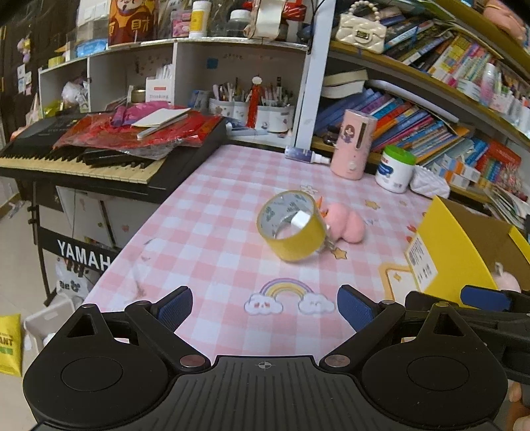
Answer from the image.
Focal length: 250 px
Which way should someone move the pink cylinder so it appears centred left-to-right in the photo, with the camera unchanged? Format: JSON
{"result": "left"}

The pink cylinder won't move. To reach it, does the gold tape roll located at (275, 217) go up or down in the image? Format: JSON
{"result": "up"}

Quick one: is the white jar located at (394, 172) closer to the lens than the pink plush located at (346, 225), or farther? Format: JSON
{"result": "farther"}

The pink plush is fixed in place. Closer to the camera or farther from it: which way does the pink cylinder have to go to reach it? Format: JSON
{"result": "closer"}

